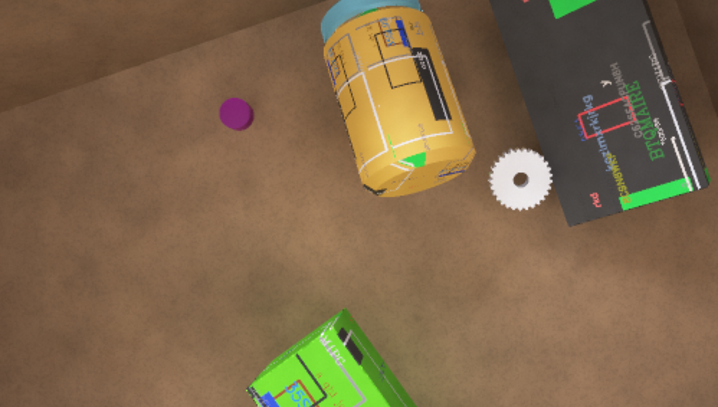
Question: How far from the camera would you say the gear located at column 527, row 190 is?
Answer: It's about 15.9 inches away.

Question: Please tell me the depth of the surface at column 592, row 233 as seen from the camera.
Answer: Maybe 17.3 inches.

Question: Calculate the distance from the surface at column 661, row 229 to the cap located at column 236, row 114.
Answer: ~12.9 inches

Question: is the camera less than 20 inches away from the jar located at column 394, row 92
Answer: Yes.

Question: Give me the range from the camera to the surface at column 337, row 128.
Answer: That's 18.0 inches.

